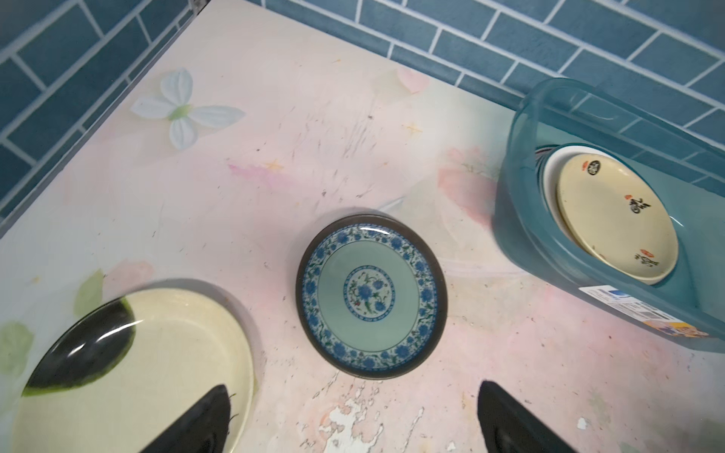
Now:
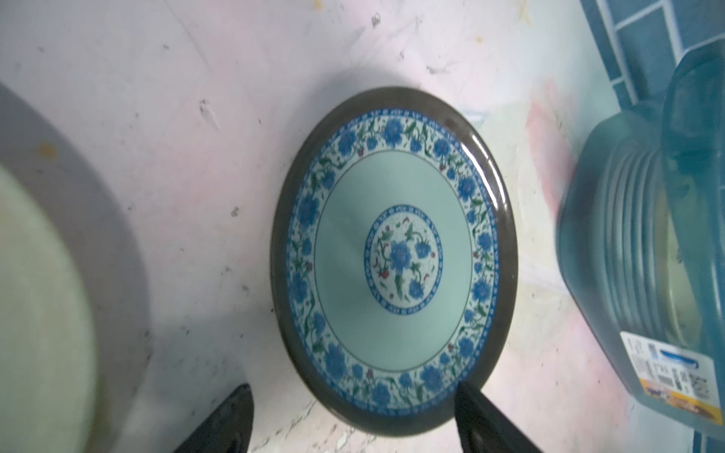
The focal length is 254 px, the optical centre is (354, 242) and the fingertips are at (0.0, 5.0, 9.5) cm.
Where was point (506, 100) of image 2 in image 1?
[416, 181]
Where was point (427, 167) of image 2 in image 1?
[368, 243]
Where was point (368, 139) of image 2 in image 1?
[330, 246]
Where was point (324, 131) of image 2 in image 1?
[307, 254]
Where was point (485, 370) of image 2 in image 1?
[437, 340]
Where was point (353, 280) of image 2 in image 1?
[341, 310]
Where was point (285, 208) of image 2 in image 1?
[299, 290]
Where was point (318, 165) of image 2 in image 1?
[309, 268]
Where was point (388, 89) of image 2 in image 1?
[332, 223]
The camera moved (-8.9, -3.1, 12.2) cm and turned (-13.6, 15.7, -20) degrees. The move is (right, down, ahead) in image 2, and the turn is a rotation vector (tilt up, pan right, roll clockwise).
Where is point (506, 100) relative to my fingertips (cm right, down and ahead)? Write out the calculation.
In image 1: (416, 181)
Lens distortion: small
Corrected for the turn = (416, 181) rotated by (13.6, -15.7, 20) degrees = (377, 132)
Parallax in x = 377 − 506 = -129 px
Pixels from centre = 377 − 354 = 23 px
Depth = (focal length × move right − pixels from centre × move ahead) ÷ parallax = (254 × (-8.9) − 23 × 12.2) ÷ (-129) = (-2260.6 − 280.6) ÷ (-129) = -2541.2 ÷ (-129) = 19.7 cm
Right of the camera ≈ 11.8 cm
Down from the camera ≈ -10.3 cm
Offset = (right, down, depth) − fingertips = (11.8, -10.3, 19.7) − (0.0, 5.0, 9.5) = (11.8, -15.3, 10.2) cm
Would the fingertips close on that exact spot? no
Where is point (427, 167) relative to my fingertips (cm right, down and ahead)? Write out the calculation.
In image 1: (368, 243)
Lens distortion: small
Corrected for the turn = (368, 243) rotated by (13.6, -15.7, 20) degrees = (308, 174)
Parallax in x = 308 − 427 = -119 px
Pixels from centre = 308 − 354 = -46 px
Depth = (focal length × move right − pixels from centre × move ahead) ÷ parallax = (254 × (-8.9) − (-46) × 12.2) ÷ (-119) = (-2260.6 − (-561.2)) ÷ (-119) = -1699.4 ÷ (-119) = 14.3 cm
Right of the camera ≈ 4.1 cm
Down from the camera ≈ -4.0 cm
Offset = (right, down, depth) − fingertips = (4.1, -4.0, 14.3) − (0.0, 5.0, 9.5) = (4.1, -9.0, 4.8) cm
Would the fingertips close on that exact spot? no
